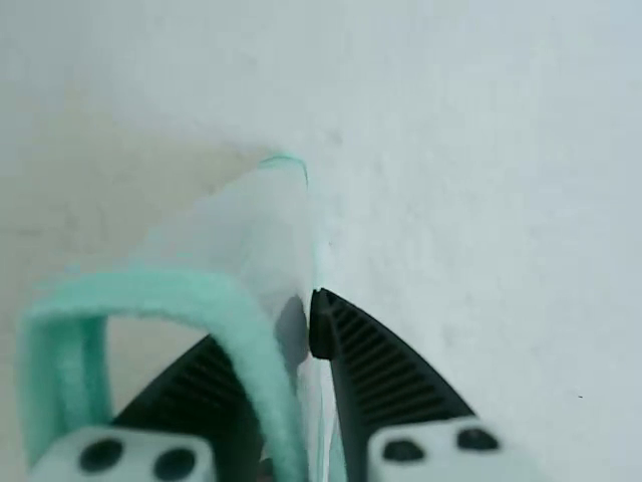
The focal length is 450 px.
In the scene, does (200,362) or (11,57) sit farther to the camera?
(11,57)

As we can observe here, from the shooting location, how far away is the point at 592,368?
0.29 meters

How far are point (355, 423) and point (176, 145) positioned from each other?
23.3cm

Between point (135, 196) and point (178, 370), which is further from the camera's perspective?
point (135, 196)

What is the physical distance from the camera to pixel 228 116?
0.28 m

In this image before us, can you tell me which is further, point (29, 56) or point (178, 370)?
point (29, 56)

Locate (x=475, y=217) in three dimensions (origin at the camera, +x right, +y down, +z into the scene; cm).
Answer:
(9.0, -1.5, 28.1)

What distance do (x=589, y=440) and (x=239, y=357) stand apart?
0.28 metres

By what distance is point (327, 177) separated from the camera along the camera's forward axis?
11.00 inches

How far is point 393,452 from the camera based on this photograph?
0.08 m

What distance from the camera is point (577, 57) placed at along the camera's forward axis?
0.27 meters

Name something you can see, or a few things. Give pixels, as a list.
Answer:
- teal band (150, 291)

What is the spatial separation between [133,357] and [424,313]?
186mm

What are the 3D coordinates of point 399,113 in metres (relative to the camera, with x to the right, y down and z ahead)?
(0.042, -0.078, 0.276)

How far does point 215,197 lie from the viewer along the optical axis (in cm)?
27.6

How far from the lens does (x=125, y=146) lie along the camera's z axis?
278mm

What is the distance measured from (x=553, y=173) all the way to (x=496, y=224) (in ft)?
0.15

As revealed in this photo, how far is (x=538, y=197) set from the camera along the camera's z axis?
0.28 metres
